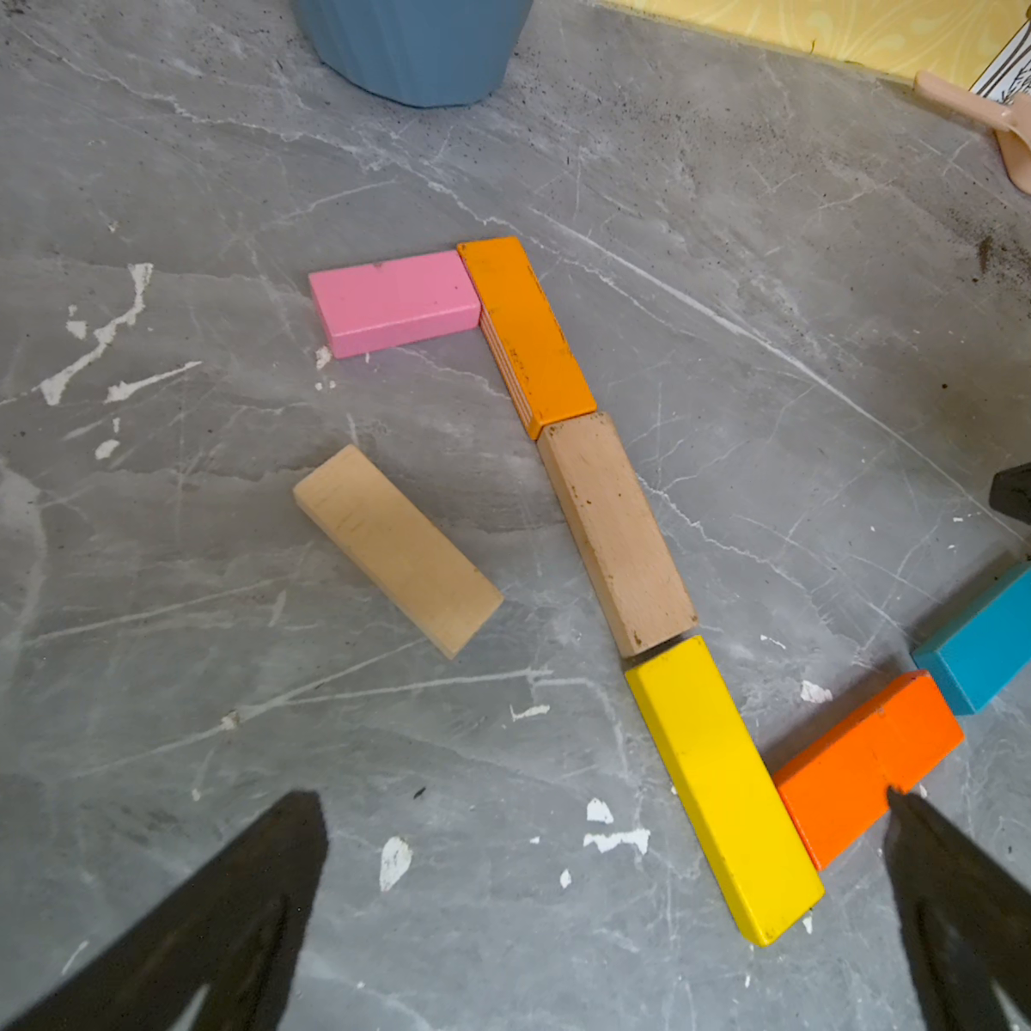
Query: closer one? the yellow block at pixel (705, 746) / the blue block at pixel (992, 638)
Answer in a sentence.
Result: Of the yellow block at pixel (705, 746) and the blue block at pixel (992, 638), the shallower in depth is the yellow block.
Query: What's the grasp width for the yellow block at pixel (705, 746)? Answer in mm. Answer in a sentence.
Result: The breadth of the yellow block at pixel (705, 746) is about 31 mm.
